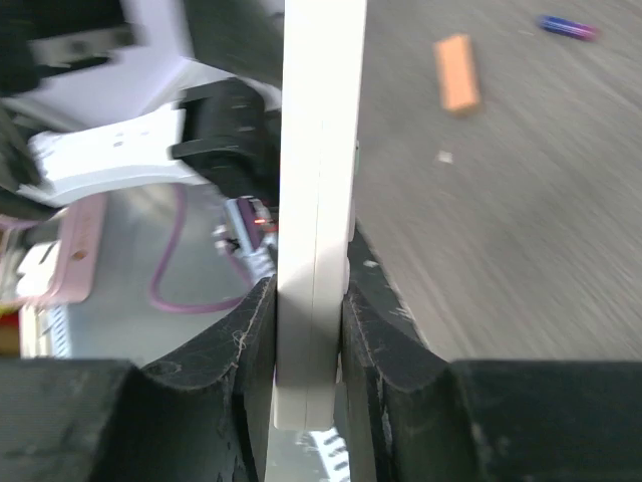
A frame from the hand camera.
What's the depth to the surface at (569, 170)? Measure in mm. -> 330 millimeters
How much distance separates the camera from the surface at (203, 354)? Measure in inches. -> 3.2 inches
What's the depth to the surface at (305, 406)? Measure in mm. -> 133 millimeters
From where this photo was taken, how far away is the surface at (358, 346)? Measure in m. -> 0.091 meters
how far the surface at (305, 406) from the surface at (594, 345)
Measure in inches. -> 9.7 inches
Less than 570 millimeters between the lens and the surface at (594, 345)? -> yes
